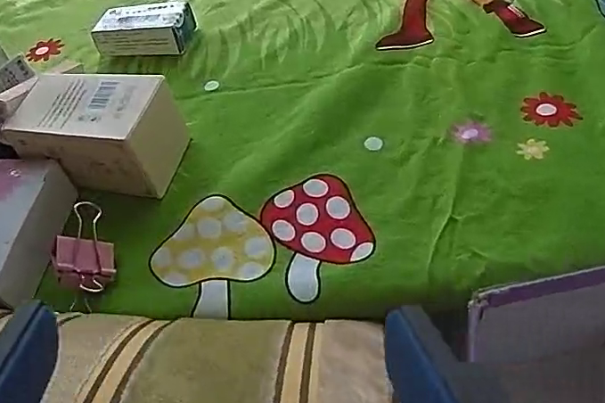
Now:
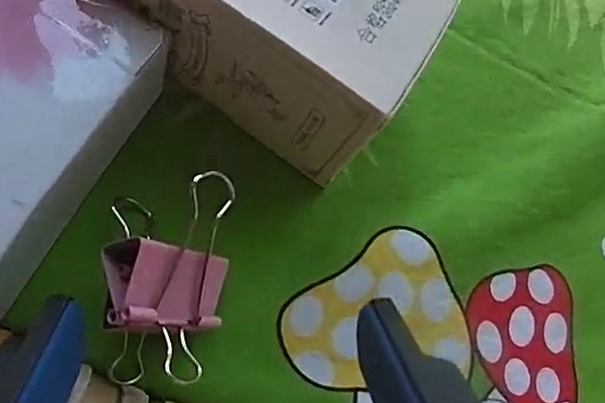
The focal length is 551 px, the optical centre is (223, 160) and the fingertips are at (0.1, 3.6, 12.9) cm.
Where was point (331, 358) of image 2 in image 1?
[181, 272]
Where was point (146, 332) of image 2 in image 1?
[74, 280]
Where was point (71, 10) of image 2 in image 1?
[16, 169]
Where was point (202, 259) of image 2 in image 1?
[93, 243]
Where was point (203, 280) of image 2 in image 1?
[97, 252]
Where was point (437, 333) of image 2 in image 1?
[243, 238]
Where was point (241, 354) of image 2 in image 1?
[133, 284]
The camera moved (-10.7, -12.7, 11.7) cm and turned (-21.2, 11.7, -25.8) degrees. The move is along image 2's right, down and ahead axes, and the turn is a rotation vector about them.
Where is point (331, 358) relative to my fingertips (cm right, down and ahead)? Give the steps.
Same point in image 1: (181, 272)
Lens distortion: large, but it has little effect on this depth
Without the rotation = (181, 272) rotated by (21.2, -11.7, 25.8) degrees = (66, 15)
Shift in y = 15 - 358 = -343 px
Pixels from centre = 15 - 160 = -145 px
Depth = (focal length * move down - pixels from centre * move ahead) / shift = (551 * (-12.7) - (-145) * 11.7) / (-343) = (-6997.7 - (-1696.5)) / (-343) = -5301.2 / (-343) = 15.5 cm
Right of the camera: about 3.3 cm
Down from the camera: about 6.0 cm
Offset = (right, down, depth) - fingertips = (3.3, 6.0, 15.5) - (0.1, 3.6, 12.9) = (3.2, 2.4, 2.6) cm
Is that point where the fingertips would close? no
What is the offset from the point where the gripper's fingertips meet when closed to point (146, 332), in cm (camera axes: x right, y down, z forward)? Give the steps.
Same point in image 1: (74, 280)
Lens distortion: small
Without the rotation = (74, 280) rotated by (21.2, -11.7, 25.8) degrees = (-50, -31)
Shift in y = -31 - 332 = -363 px
Pixels from centre = -31 - 160 = -191 px
Depth = (focal length * move down - pixels from centre * move ahead) / shift = (551 * (-12.7) - (-191) * 11.7) / (-363) = (-6997.7 - (-2234.7)) / (-363) = -4763 / (-363) = 13.1 cm
Right of the camera: about -1.9 cm
Down from the camera: about 4.3 cm
Offset = (right, down, depth) - fingertips = (-1.9, 4.3, 13.1) - (0.1, 3.6, 12.9) = (-2.0, 0.7, 0.2) cm
Is that point where the fingertips would close? maybe
